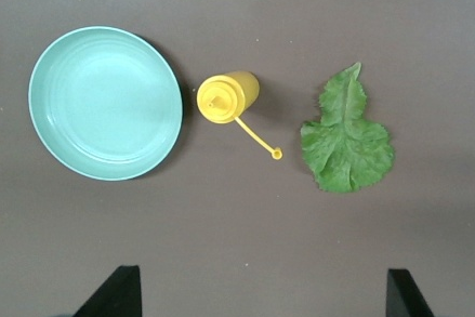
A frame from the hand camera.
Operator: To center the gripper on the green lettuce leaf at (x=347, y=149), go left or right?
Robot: right
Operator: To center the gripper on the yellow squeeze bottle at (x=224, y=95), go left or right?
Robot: left
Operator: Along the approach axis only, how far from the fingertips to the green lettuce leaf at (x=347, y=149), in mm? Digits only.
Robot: 386
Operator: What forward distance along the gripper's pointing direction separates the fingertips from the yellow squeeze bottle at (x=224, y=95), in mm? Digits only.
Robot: 243
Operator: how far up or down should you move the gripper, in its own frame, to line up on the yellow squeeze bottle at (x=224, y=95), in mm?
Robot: up by 60
